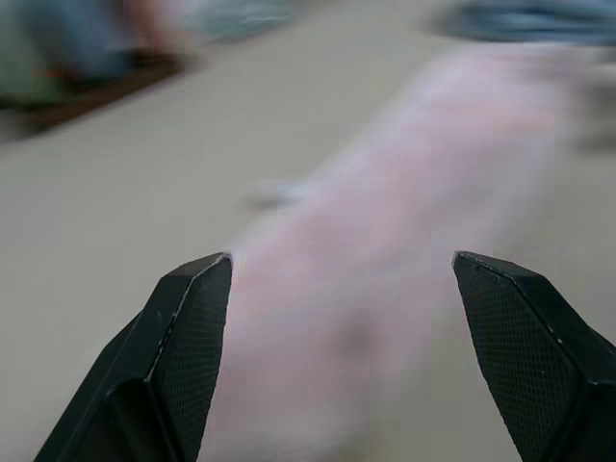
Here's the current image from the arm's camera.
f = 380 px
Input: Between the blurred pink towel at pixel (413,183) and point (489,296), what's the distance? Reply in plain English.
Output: Roughly 0.173 meters.
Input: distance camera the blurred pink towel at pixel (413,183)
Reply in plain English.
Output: Roughly 0.247 meters.
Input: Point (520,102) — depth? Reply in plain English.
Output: 0.299 meters or so.
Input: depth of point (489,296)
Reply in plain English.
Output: I'd estimate 0.083 meters.
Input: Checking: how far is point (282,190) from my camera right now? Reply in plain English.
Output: It's 0.262 meters away.
